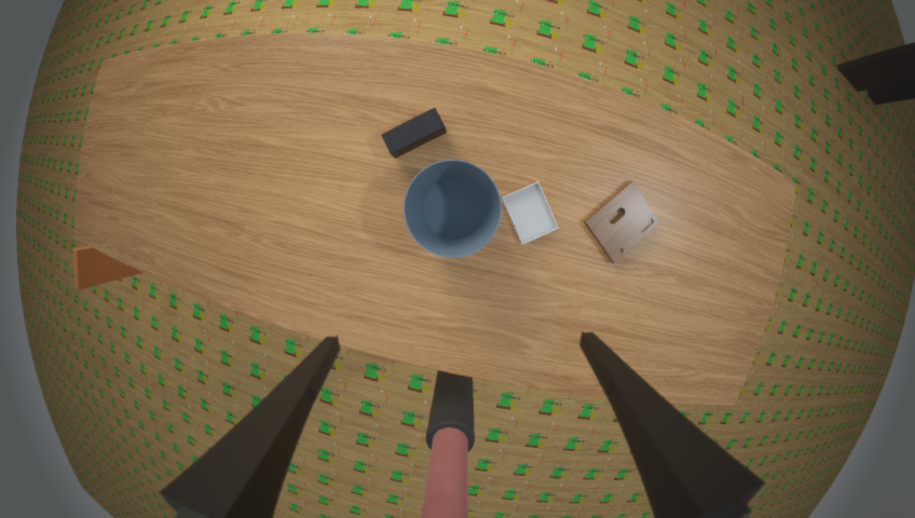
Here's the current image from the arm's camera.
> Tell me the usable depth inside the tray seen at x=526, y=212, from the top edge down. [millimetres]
8
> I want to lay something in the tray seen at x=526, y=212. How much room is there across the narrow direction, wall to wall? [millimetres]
59
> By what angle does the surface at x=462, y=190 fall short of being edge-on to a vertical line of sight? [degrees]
90
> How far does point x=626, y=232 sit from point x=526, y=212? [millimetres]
171
